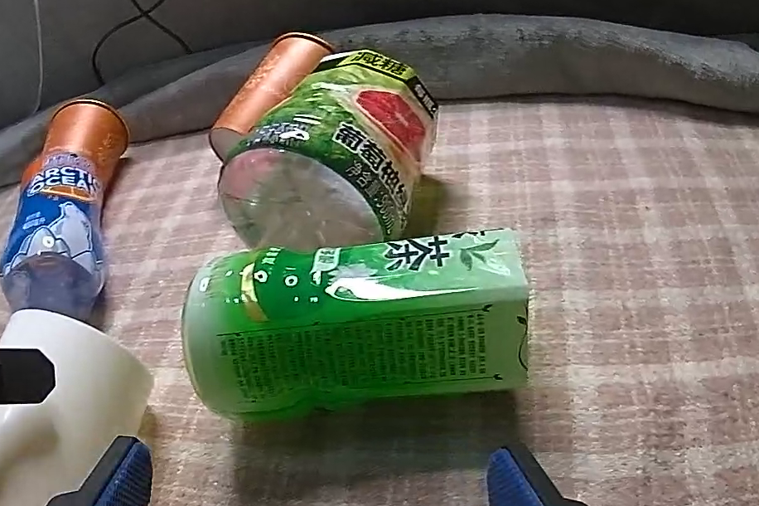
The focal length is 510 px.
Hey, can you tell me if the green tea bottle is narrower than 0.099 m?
Yes.
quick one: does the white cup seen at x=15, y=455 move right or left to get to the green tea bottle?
Right.
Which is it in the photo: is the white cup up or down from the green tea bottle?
Down.
